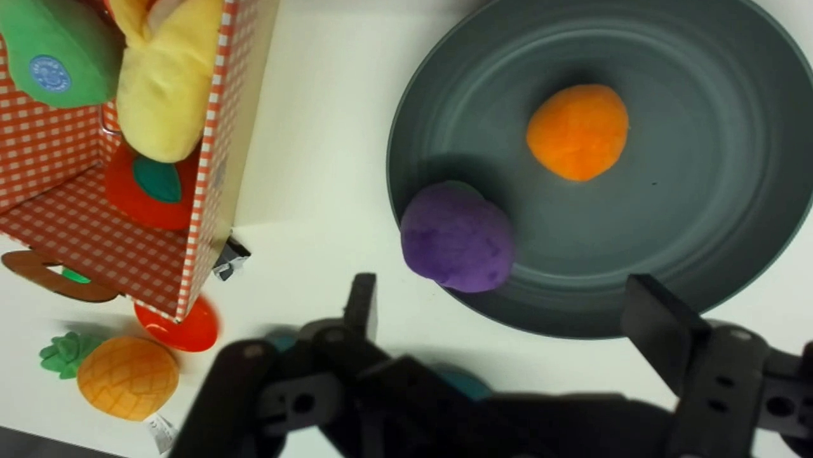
Q1. I need the width of the purple plush toy at (x=455, y=226). [inches] Number only.
A1. 3.1

Q2. What's the range from the camera to the teal dish (inches)? Number only.
A2. 12.3

Q3. How far from the camera would you say the yellow toy at (x=167, y=65) is (inches)? Number only.
A3. 10.3

